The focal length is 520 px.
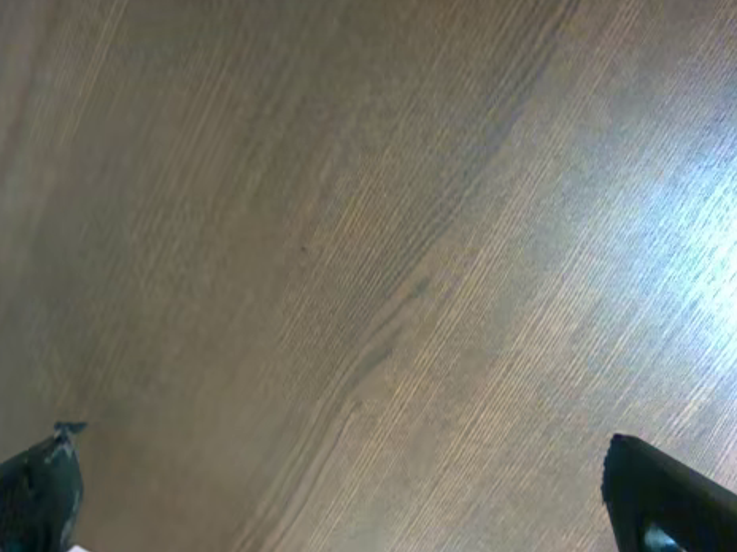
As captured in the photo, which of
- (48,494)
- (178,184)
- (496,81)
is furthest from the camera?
(178,184)

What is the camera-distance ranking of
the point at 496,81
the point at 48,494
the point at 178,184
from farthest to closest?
the point at 178,184, the point at 496,81, the point at 48,494

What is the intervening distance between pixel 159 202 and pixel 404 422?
23.2cm

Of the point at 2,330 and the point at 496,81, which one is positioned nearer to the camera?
the point at 496,81

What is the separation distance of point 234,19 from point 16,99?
17.5 cm

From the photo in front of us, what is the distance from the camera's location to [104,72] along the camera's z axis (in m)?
0.35

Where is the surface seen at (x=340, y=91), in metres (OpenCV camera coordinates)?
(-0.019, -0.123, 0.341)

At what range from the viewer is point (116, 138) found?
0.36m

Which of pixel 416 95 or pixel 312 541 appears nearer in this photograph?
pixel 416 95

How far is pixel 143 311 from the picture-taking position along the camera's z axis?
0.37m

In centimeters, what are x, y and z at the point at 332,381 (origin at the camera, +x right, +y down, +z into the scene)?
(-2.6, 7.4, 35.9)

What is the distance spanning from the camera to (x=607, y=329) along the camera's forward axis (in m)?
0.34

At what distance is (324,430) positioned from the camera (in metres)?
0.36

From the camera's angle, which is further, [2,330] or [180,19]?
[2,330]

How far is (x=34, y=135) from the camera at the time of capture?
1.183ft

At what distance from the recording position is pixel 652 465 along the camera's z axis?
0.278 ft

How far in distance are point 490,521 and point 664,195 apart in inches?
9.53

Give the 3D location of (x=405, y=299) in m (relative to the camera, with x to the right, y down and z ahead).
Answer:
(0.024, 0.016, 0.350)

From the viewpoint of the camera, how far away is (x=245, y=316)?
1.182 feet

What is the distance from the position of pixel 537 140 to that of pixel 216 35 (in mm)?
225

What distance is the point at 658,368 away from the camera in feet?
1.12

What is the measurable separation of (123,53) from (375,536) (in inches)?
15.28

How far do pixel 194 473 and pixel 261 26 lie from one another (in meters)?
0.32
